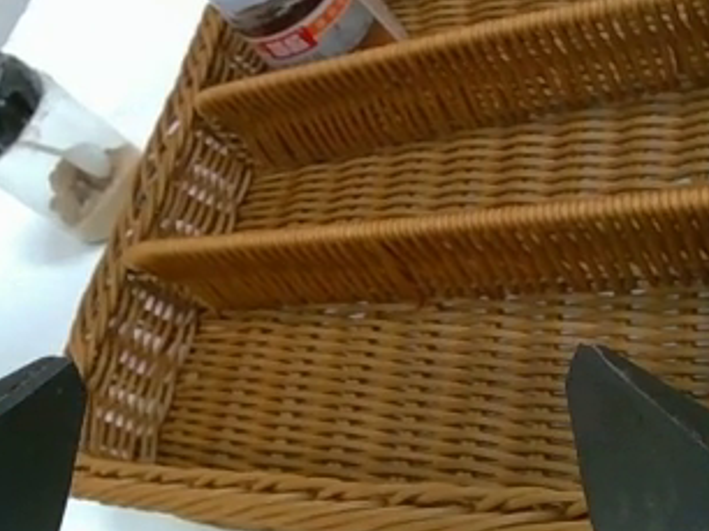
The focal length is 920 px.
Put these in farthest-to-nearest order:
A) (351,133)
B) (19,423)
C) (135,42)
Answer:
(135,42), (351,133), (19,423)

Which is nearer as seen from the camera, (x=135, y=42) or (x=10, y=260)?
(x=10, y=260)

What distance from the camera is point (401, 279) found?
1.135 ft

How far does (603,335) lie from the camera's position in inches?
12.31

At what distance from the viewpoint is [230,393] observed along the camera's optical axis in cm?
39.3

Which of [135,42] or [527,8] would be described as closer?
[527,8]

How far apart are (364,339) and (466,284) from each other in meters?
0.05

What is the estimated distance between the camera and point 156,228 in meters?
0.41

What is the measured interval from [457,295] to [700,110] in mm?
113

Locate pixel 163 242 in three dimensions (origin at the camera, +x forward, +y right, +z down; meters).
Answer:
(0.381, -0.080, -0.010)

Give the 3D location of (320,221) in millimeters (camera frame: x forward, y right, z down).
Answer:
(424, -16, -21)

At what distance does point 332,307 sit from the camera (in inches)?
15.10

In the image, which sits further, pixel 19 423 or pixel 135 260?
pixel 135 260

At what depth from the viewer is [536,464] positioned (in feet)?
0.99

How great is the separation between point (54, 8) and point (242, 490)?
581 millimetres

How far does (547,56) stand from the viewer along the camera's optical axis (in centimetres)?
34.2

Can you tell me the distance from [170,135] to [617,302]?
0.738 ft

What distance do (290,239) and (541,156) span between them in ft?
0.35

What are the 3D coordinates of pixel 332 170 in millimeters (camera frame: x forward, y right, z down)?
(434, -11, -45)

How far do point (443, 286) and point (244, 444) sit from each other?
0.354 ft

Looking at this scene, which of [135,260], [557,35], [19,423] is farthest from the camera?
[135,260]

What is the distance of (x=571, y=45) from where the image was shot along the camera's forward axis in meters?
0.33

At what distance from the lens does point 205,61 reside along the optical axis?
1.470 feet
